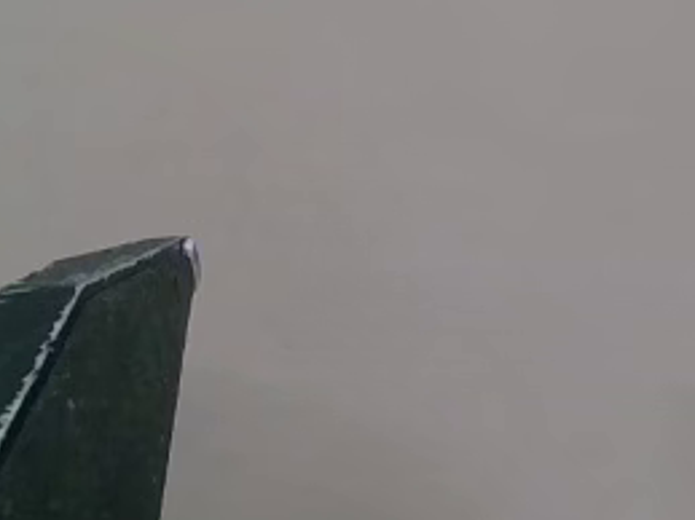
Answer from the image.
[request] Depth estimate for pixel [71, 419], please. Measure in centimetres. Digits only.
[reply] 7.2
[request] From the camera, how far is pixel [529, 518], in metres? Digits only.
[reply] 0.115
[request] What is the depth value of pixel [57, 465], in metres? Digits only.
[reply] 0.070
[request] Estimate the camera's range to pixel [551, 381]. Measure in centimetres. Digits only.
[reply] 12.8
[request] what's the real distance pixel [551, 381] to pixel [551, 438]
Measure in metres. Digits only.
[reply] 0.008
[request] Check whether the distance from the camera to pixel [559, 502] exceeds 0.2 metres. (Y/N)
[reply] N.
